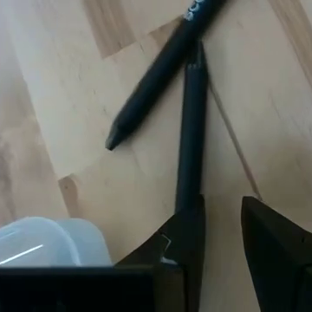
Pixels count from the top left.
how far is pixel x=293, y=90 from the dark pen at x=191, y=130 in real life My estimate is 4.3 centimetres.
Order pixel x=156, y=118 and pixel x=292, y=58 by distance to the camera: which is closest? The closer one is pixel x=292, y=58.
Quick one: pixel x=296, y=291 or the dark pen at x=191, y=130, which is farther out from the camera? I'd go with the dark pen at x=191, y=130.
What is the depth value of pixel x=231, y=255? I'd say 11.0 centimetres.
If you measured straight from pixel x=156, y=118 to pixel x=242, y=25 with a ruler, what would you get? approx 5.3 centimetres
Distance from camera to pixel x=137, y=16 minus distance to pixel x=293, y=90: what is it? 2.7 centimetres farther.
